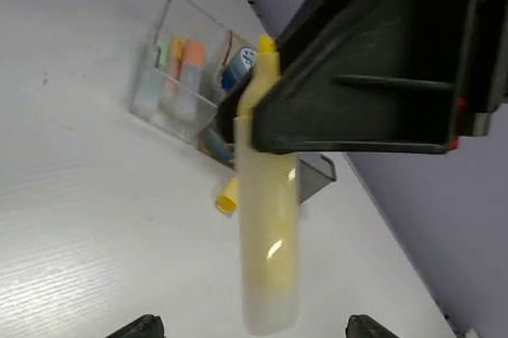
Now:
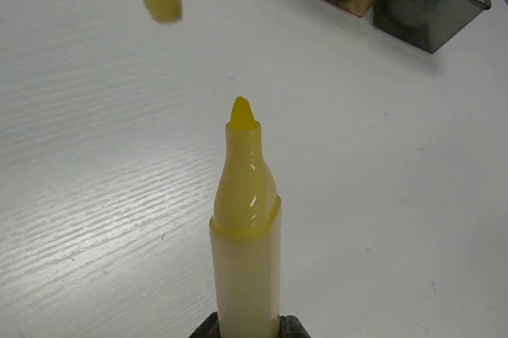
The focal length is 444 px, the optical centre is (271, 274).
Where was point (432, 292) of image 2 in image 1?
out of view
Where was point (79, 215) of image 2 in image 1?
[28, 319]
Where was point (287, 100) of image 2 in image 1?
[192, 235]
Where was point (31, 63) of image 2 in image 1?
out of view
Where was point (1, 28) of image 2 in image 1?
out of view
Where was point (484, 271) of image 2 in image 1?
out of view
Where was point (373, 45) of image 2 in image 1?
hidden
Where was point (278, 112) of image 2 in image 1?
[184, 244]
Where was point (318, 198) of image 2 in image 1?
[212, 310]
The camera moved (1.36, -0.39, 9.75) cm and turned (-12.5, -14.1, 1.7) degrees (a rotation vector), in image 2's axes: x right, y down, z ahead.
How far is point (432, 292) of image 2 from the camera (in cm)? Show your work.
Match in image 1: out of view, so can't triangulate
Depth by eye ≈ 33.7 cm
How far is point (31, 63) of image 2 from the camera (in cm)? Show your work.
Match in image 1: out of view, so can't triangulate
Depth by eye ≈ 24.5 cm
